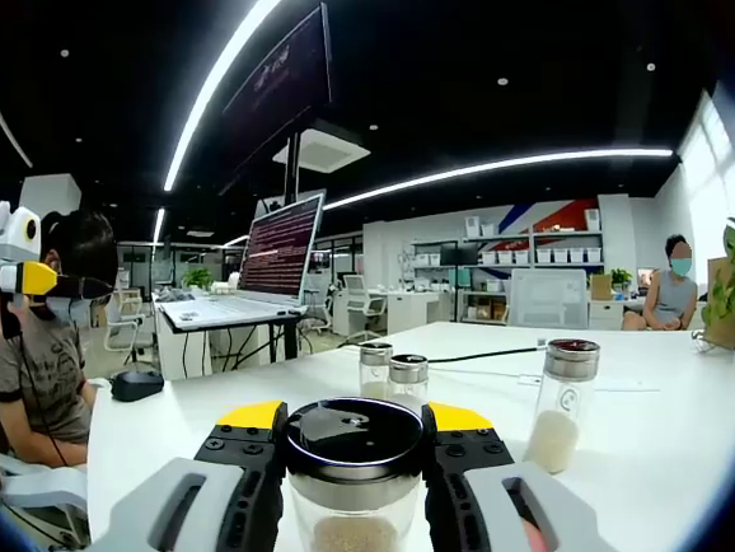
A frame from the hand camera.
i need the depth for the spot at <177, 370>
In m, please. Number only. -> 1.487
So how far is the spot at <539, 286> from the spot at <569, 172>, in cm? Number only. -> 388.2
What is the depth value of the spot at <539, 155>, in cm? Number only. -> 275.7
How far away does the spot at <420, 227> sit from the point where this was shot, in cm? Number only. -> 564.8
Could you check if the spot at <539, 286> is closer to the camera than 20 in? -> No.
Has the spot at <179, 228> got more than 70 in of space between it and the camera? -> Yes.
